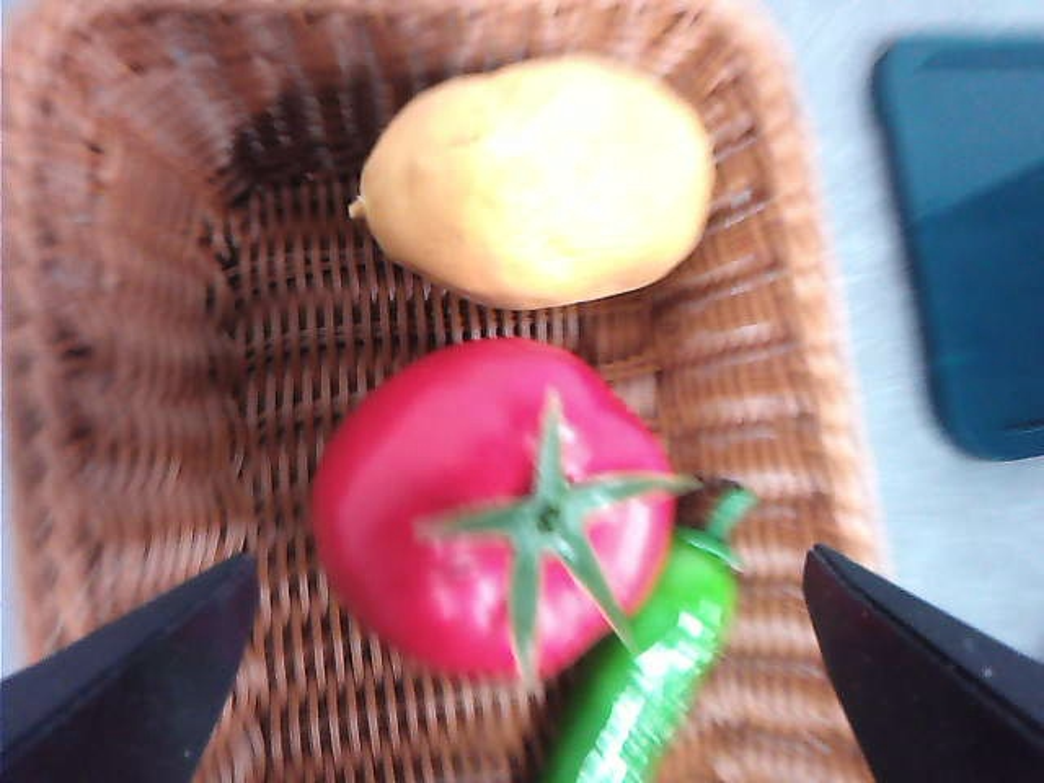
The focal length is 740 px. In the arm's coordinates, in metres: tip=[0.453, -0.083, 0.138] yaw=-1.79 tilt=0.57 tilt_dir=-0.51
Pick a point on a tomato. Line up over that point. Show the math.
Tomato: pixel (482, 508)
Going straight down, the gripper lands at: (515, 563)
Error right in the picture ≈ -0.007 m
Error up in the picture ≈ 0.011 m
Picture right, in the arm's axes = (cos(yaw), sin(yaw)) = (cos(-1.79), sin(-1.79)) = (-0.217, -0.976)
Picture up, in the arm's axes = (-sin(yaw), cos(yaw)) = (0.976, -0.217)
Move = error right × picture right + error up × picture up = -0.007 × (-0.217, -0.976) + 0.011 × (0.976, -0.217) = (0.012, 0.004) m
Target = tip + move = (0.453, -0.083) + (0.012, 0.004) = (0.465, -0.079) m
Length of the move = √(0.012² + 0.004²) = 0.013 m
Lined up before the move (within 0.02 m)? 0.013 < 0.02, so yes
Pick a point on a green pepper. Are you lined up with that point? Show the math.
Green pepper: pixel (653, 661)
Going straight down, the gripper lands at: (515, 563)
Error right in the picture ≈ 0.043 m
Error up in the picture ≈ -0.027 m
Picture right, in the arm's axes = (cos(yaw), sin(yaw)) = (cos(-1.79), sin(-1.79)) = (-0.217, -0.976)
Picture up, in the arm's axes = (-sin(yaw), cos(yaw)) = (0.976, -0.217)
Move = error right × picture right + error up × picture up = 0.043 × (-0.217, -0.976) + (-0.027) × (0.976, -0.217) = (-0.036, -0.036) m
Target = tip + move = (0.453, -0.083) + (-0.036, -0.036) = (0.417, -0.119) m
Length of the move = √((-0.036)² + (-0.036)²) = 0.051 m
Lined up (within 0.02 m)? 0.051 ≥ 0.02, so no
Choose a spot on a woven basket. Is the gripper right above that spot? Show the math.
Woven basket: pixel (149, 327)
Going straight down, the gripper lands at: (515, 563)
Error right in the picture ≈ -0.086 m
Error up in the picture ≈ 0.058 m
Picture right, in the arm's axes = (cos(yaw), sin(yaw)) = (cos(-1.79), sin(-1.79)) = (-0.217, -0.976)
Picture up, in the arm's axes = (-sin(yaw), cos(yaw)) = (0.976, -0.217)
Move = error right × picture right + error up × picture up = -0.086 × (-0.217, -0.976) + 0.058 × (0.976, -0.217) = (0.075, 0.071) m
Target = tip + move = (0.453, -0.083) + (0.075, 0.071) = (0.528, -0.012) m
Length of the move = √(0.075² + 0.071²) = 0.103 m
Lined up (within 0.02 m)? 0.103 ≥ 0.02, so no
